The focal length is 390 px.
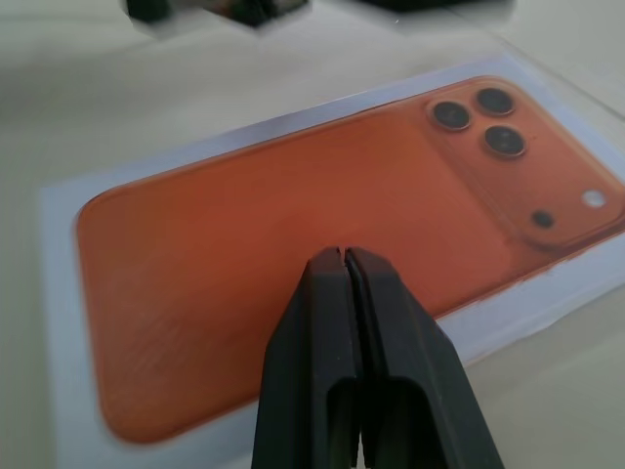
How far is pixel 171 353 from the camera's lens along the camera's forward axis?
0.095 m

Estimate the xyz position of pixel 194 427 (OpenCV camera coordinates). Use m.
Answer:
(-0.025, 0.043, 0.086)

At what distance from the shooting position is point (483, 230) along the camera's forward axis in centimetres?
12.8

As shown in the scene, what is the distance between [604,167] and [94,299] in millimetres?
193

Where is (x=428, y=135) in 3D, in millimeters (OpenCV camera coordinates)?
(50, -41, 160)

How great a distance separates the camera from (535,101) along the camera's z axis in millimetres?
186

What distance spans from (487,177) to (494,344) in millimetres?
68

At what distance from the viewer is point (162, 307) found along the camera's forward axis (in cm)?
10.1

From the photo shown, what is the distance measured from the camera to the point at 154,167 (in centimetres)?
14.4

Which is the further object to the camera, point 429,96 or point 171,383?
point 429,96

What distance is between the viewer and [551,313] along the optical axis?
11.5 cm

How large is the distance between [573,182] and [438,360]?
128 mm

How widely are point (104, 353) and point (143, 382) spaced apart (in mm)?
14

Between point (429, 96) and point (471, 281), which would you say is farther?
point (429, 96)

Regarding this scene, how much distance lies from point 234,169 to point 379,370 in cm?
9.7

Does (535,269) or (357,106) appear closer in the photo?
(535,269)

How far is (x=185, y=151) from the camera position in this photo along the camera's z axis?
0.150 meters

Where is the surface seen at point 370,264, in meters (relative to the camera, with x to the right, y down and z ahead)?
(0.013, 0.006, 0.079)

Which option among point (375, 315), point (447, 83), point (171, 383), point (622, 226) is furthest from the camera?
point (447, 83)

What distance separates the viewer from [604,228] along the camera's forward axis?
5.31 inches

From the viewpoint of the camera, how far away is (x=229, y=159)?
0.141 metres

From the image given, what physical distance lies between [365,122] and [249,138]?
5.0 cm

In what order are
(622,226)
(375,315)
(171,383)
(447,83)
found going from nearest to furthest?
(375,315) → (171,383) → (622,226) → (447,83)
